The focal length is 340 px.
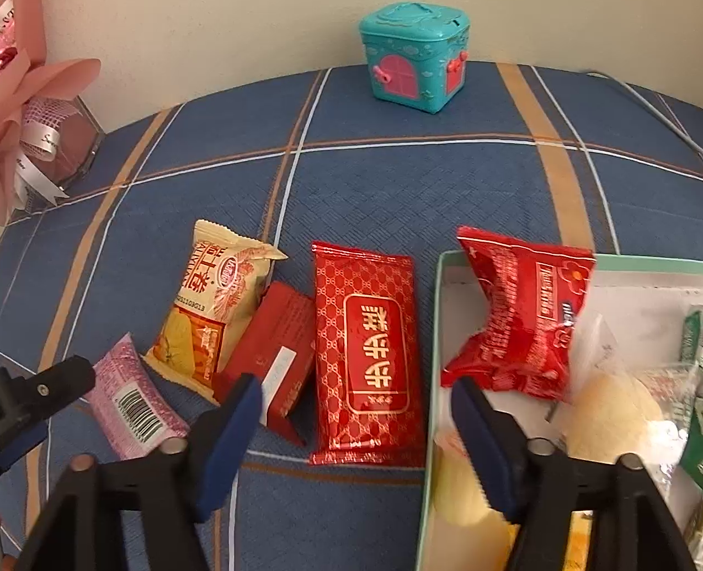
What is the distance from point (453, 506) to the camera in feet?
0.38

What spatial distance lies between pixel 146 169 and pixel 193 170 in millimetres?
82

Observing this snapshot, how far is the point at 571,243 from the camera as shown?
7.38 inches

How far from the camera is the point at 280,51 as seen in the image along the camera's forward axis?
0.32 meters

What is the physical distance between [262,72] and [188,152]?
5.52 inches

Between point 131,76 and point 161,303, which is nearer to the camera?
point 161,303

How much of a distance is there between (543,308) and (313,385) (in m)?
0.12

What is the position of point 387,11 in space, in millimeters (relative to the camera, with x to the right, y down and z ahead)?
(30, -233, 218)

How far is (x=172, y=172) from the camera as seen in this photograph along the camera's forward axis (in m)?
0.29

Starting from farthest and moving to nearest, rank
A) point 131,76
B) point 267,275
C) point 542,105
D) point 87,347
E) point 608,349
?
point 131,76, point 542,105, point 87,347, point 267,275, point 608,349

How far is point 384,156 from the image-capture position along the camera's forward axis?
24.5 centimetres

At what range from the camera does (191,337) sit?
0.17m

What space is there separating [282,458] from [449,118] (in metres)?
0.28

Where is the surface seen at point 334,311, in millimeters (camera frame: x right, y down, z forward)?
(-8, 13, 167)

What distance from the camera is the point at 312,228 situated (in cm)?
22.5

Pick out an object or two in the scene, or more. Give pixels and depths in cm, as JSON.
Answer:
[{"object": "flat red packet", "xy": [367, 352], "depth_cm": 16.2}, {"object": "yellow snack packet", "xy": [215, 308], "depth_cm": 17.6}, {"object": "teal toy house", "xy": [416, 57], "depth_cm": 22.0}, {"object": "small red box", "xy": [276, 358], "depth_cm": 16.4}, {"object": "red crinkled packet", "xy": [524, 314], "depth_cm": 12.8}]

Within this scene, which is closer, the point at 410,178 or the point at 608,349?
the point at 608,349

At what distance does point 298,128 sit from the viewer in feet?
0.93
